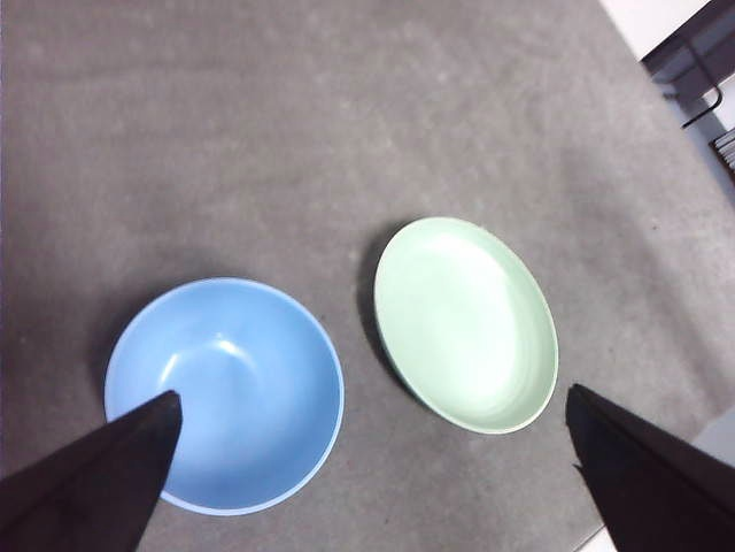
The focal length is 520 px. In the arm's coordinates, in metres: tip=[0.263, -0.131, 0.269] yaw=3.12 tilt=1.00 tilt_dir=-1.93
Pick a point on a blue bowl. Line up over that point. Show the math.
Blue bowl: at (236, 385)
Spot straight below the gripper: (188, 529)
Error right in the image ≈ 0.013 m
Error up in the image ≈ 0.088 m
Image right, in the arm's axes = (cos(yaw), sin(yaw)) = (cos(3.12), sin(3.12)) = (-1.000, 0.022)
Image up, in the arm's axes = (-sin(yaw), cos(yaw)) = (-0.022, -1.000)
Move = error right × image right + error up × image up = 0.013 × (-1.000, 0.022) + 0.088 × (-0.022, -1.000) = (-0.015, -0.088) m
New position = tip + move = (0.263, -0.131) + (-0.015, -0.088) = (0.248, -0.219) m
Distance to move = √((-0.015)² + (-0.088)²) = 0.089 m
Lined up already (within 0.02 m)? 0.089 ≥ 0.02, so no
